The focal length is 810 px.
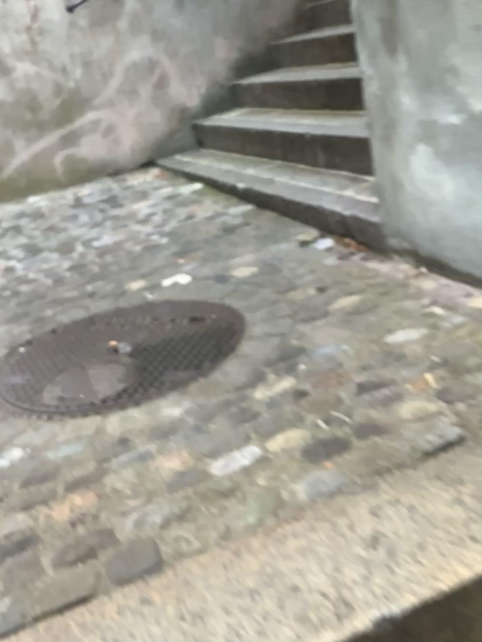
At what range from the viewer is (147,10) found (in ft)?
15.4

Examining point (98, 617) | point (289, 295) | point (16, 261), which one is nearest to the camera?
point (98, 617)

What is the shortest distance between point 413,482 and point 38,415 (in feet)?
3.08

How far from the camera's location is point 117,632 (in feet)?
3.97

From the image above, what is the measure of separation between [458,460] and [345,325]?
674mm

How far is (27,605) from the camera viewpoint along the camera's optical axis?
1291mm

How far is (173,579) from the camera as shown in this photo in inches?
50.8

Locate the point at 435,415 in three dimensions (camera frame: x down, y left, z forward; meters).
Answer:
(0.18, -0.38, 1.60)

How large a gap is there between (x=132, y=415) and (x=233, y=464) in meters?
0.36

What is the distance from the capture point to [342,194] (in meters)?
2.93

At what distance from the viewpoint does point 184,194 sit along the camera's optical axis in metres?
3.85

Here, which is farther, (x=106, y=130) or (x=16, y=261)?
(x=106, y=130)

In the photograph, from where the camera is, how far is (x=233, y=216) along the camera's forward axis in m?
3.30

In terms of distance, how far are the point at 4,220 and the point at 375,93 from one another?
248cm

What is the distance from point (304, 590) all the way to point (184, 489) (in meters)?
0.36

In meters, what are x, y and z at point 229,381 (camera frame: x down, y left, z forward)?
(0.14, 0.03, 1.91)

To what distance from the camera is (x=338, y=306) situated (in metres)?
2.19

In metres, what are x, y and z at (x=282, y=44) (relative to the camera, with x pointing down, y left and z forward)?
(-1.65, -0.25, 4.71)

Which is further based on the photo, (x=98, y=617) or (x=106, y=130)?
(x=106, y=130)

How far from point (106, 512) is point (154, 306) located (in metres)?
1.09

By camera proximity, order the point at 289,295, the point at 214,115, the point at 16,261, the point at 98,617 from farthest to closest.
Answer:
1. the point at 214,115
2. the point at 16,261
3. the point at 289,295
4. the point at 98,617

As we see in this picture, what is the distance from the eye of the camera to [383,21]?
2.09m
